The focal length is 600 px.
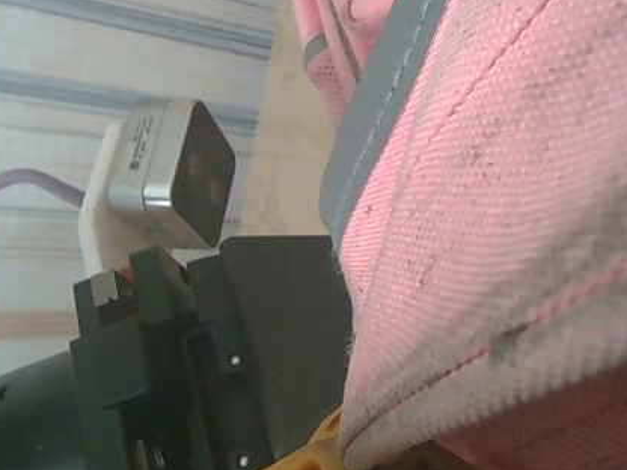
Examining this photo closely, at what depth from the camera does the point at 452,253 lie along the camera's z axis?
0.213 ft

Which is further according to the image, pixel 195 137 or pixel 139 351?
pixel 195 137

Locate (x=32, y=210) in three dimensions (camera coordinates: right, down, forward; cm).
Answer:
(-24.1, -2.1, 53.2)

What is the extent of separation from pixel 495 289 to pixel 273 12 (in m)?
0.51

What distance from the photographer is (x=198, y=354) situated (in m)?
0.16

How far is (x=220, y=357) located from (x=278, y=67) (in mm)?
373

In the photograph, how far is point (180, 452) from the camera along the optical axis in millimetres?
146

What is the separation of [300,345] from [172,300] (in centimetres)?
3.6

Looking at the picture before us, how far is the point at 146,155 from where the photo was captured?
0.648 feet

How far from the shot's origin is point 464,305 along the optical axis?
0.200 feet

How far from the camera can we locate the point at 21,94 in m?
0.49

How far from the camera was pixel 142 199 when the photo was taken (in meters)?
0.19

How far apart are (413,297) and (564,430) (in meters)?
0.02

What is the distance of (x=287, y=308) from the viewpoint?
15.4cm

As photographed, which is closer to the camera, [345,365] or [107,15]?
[345,365]

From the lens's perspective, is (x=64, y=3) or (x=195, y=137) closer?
(x=195, y=137)

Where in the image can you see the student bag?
(609, 186)

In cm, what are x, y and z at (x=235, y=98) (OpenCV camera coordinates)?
(-6.9, -12.3, 55.1)
